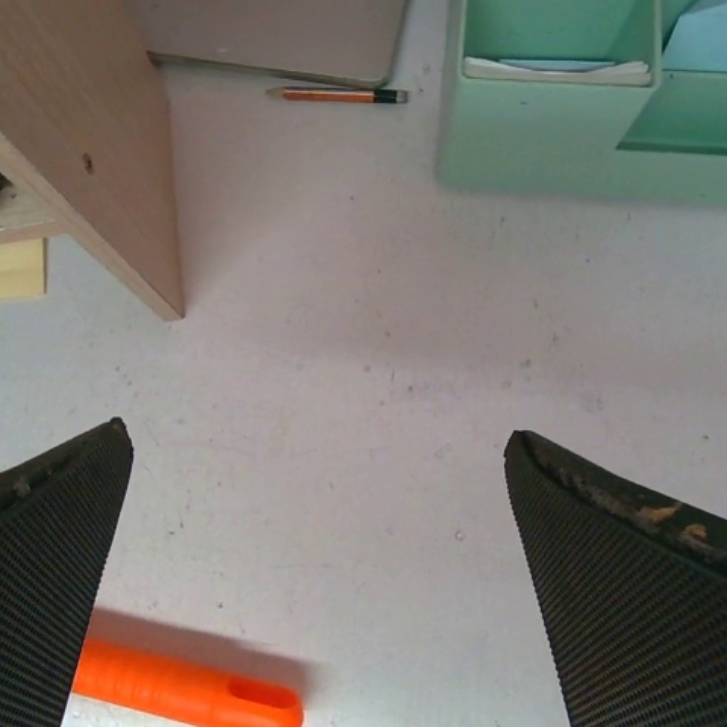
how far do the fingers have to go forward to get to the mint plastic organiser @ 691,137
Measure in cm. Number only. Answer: 21.2
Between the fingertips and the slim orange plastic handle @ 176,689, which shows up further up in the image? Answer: The fingertips.
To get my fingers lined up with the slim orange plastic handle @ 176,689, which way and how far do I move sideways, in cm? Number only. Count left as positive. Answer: 6.5
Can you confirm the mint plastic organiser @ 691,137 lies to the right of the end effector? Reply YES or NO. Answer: YES.
